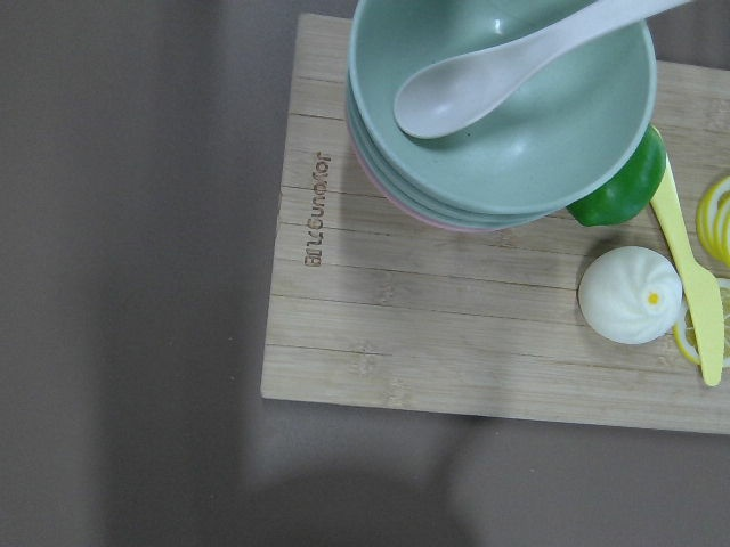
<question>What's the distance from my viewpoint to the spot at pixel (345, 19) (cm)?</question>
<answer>Approximately 32.7 centimeters</answer>
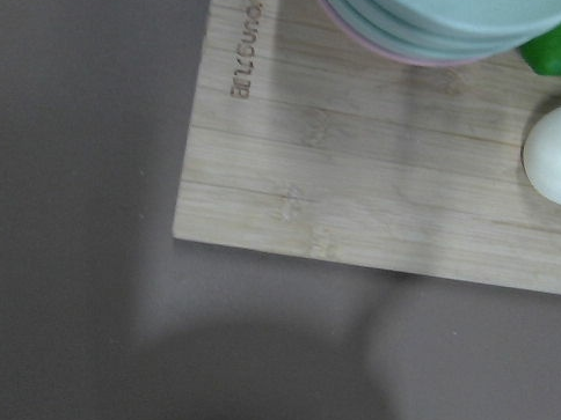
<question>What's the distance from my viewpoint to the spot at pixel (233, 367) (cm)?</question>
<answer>Approximately 33.4 centimeters</answer>
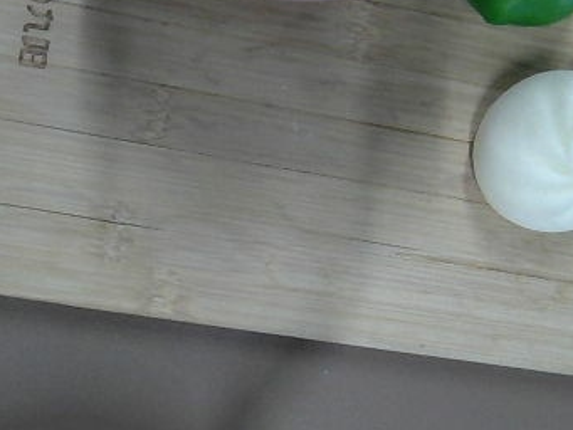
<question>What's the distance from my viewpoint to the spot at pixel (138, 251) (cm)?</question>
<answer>Approximately 29.0 centimeters</answer>
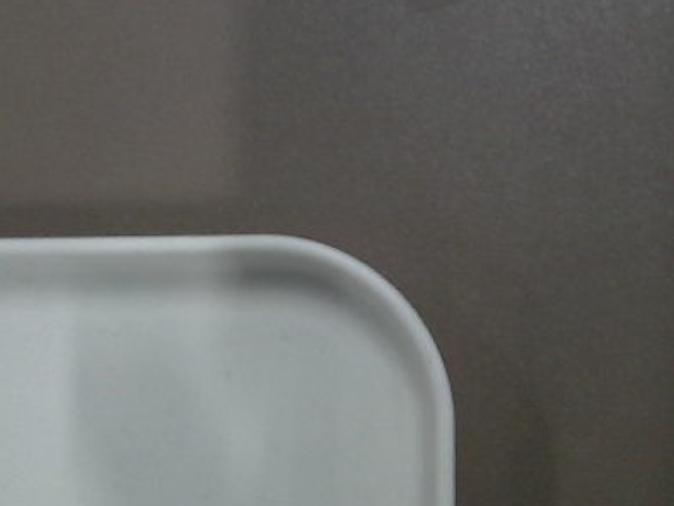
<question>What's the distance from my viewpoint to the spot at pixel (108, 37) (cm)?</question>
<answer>Approximately 17.2 centimeters</answer>
